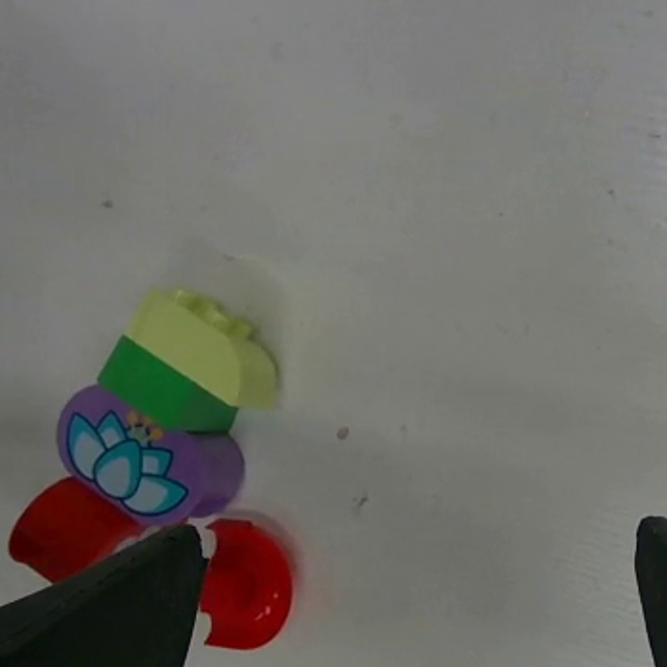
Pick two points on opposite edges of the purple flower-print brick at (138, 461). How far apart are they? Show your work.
True size ≈ 6.8 cm
Endpoints: (57, 430), (233, 497)
Size in the image = sqrt((233 - 57)^2 + (497 - 430)^2) = 188 px
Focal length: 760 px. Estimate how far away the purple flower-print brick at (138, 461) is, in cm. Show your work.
Depth = focal length * true size / size in the image = 760 * 6.8 / 188 = 27.5 cm
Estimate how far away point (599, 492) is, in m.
0.26
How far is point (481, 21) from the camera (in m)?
0.24
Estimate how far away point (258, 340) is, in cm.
28.5
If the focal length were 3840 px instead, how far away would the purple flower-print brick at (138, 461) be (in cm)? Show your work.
Depth = focal length * true size / size in the image = 3840 * 6.8 / 188 = 138.9 cm
